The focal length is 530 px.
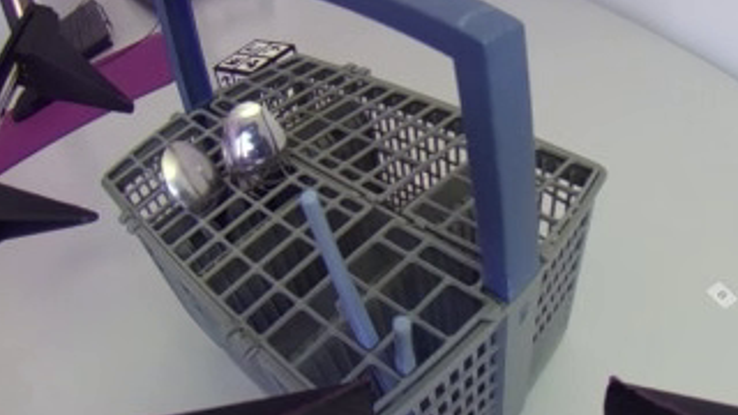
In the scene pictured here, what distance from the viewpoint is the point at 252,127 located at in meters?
0.219

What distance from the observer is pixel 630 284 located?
29.5cm

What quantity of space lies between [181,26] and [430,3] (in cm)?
17.9

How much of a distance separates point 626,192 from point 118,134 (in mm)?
537

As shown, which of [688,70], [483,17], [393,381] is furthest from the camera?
[688,70]

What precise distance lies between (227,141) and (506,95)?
0.137m

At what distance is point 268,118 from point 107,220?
305 millimetres

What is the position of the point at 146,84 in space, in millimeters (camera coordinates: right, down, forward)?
(-305, -166, 649)

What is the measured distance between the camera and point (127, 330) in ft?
1.129

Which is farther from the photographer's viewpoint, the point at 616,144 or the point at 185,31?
the point at 616,144

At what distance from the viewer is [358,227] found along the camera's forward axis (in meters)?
0.203

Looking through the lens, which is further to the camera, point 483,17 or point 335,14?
point 335,14

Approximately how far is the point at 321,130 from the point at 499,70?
15.3 cm

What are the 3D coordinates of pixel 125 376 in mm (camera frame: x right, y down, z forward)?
(-170, 106, 316)

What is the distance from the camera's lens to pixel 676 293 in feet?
0.926

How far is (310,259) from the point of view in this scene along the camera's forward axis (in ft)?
0.629

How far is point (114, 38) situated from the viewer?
2.842 ft

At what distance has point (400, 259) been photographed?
0.186 m

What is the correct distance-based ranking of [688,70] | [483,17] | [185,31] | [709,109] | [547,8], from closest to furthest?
1. [483,17]
2. [185,31]
3. [709,109]
4. [688,70]
5. [547,8]

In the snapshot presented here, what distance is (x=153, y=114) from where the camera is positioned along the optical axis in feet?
1.914

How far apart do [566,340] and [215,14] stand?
0.769 m

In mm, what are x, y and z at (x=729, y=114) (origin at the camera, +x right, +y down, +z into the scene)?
(338, -100, 412)
